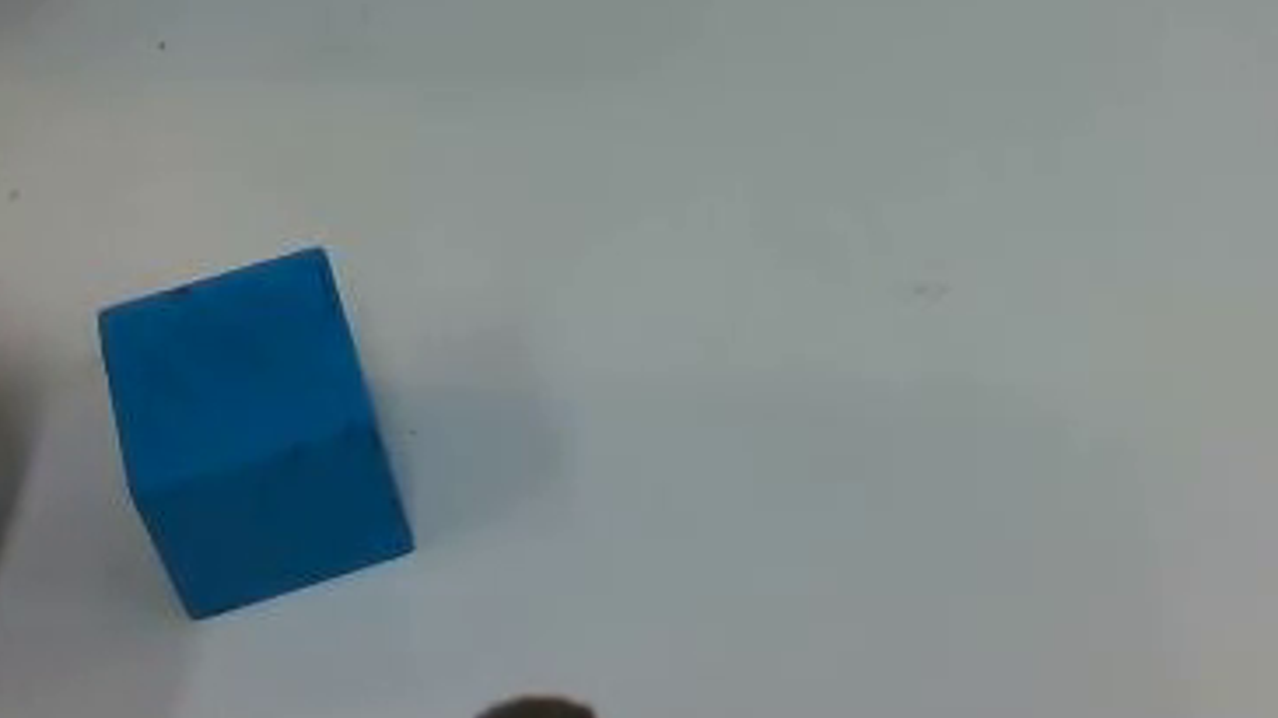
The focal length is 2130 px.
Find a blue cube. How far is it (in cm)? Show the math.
Pixel: (264, 492)
Edge pixels: (203, 283), (292, 585)
Size in the image = sqrt((292 - 203)^2 + (585 - 283)^2) = 315 px
True size ≈ 6.5 cm
Distance = focal length * true size / size in the image = 2130 * 6.5 / 315 = 44.0 cm
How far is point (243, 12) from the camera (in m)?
0.56
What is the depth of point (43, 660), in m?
0.44
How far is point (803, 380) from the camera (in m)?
0.47
